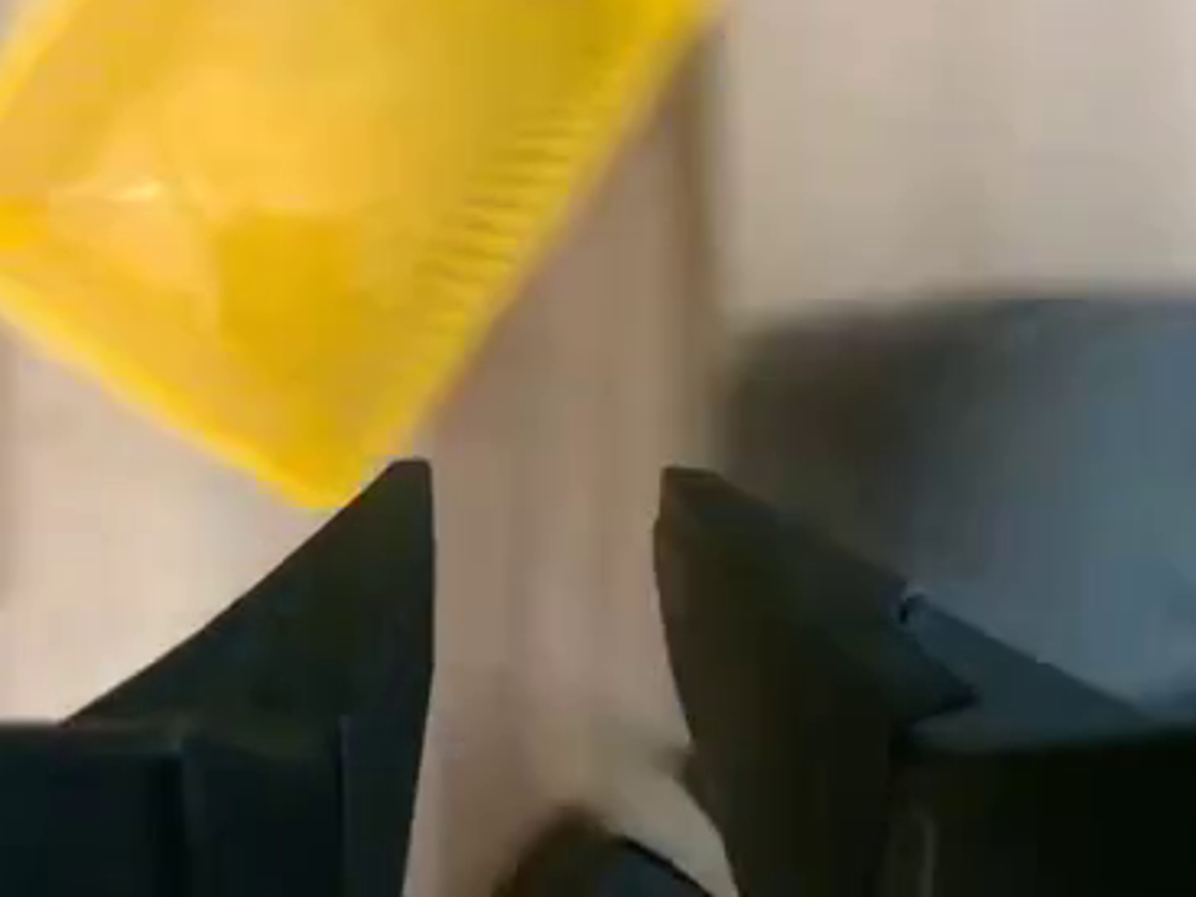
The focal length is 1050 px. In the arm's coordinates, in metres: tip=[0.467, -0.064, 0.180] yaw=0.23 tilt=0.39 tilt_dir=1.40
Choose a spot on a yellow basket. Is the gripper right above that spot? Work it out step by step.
Yellow basket: pixel (287, 151)
Where the gripper would land: (395, 386)
Gap right in the picture ≈ -0.029 m
Gap up in the picture ≈ 0.063 m
Picture right, in the arm's axes = (cos(yaw), sin(yaw)) = (cos(0.23), sin(0.23)) = (0.974, 0.228)
Picture up, in the arm's axes = (-sin(yaw), cos(yaw)) = (-0.228, 0.974)
Move = gap right × picture right + gap up × picture up = -0.029 × (0.974, 0.228) + 0.063 × (-0.228, 0.974) = (-0.043, 0.055) m
Goal = tip + move = (0.467, -0.064) + (-0.043, 0.055) = (0.424, -0.009) m
Length of the move = √((-0.043)² + 0.055²) = 0.070 m
Lined up (within 0.02 m)? 0.070 ≥ 0.02, so no
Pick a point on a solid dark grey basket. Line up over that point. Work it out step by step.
Solid dark grey basket: pixel (1051, 443)
Where the gripper would land: (395, 386)
Gap right in the picture ≈ 0.195 m
Gap up in the picture ≈ -0.018 m
Picture right, in the arm's axes = (cos(yaw), sin(yaw)) = (cos(0.23), sin(0.23)) = (0.974, 0.228)
Picture up, in the arm's axes = (-sin(yaw), cos(yaw)) = (-0.228, 0.974)
Move = gap right × picture right + gap up × picture up = 0.195 × (0.974, 0.228) + (-0.018) × (-0.228, 0.974) = (0.194, 0.027) m
Goal = tip + move = (0.467, -0.064) + (0.194, 0.027) = (0.661, -0.037) m
Length of the move = √(0.194² + 0.027²) = 0.196 m
Already lined up (within 0.02 m)? 0.196 ≥ 0.02, so no
